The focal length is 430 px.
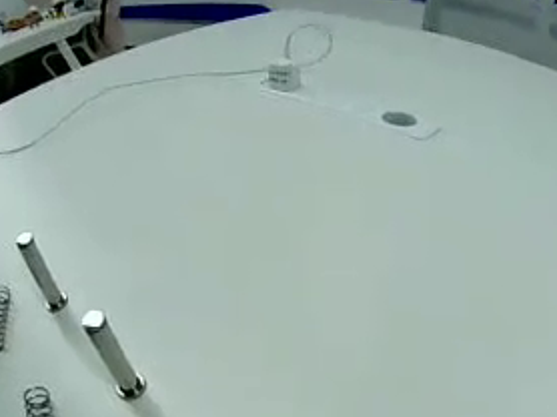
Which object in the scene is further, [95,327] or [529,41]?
[529,41]

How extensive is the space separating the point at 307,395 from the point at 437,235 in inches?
6.42

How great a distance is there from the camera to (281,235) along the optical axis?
30.3 centimetres

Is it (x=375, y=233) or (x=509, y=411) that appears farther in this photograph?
(x=375, y=233)

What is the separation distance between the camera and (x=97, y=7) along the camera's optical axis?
2096 mm

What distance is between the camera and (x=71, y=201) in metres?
0.362

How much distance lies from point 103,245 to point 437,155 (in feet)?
1.042

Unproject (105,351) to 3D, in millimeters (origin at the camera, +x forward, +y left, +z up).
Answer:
(178, 82, -64)

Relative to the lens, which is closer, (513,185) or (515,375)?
(515,375)

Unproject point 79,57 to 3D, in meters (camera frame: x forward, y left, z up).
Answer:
(2.171, 1.153, 0.917)

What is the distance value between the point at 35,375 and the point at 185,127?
0.328 meters

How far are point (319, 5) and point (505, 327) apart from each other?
265.2 cm

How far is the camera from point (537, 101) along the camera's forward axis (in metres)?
0.567

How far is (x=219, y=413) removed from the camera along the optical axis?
19.0 centimetres

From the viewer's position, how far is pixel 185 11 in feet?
10.945

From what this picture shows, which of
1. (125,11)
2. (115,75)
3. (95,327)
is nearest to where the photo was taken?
(95,327)

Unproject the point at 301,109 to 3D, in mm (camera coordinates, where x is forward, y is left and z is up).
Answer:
(498, -26, 120)

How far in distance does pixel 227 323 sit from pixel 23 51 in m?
2.202

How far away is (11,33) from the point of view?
2.170m

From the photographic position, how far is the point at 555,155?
0.413 m

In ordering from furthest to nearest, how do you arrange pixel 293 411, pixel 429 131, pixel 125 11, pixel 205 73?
1. pixel 125 11
2. pixel 205 73
3. pixel 429 131
4. pixel 293 411

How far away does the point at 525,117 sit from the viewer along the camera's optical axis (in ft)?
1.648

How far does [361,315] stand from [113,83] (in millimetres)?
606
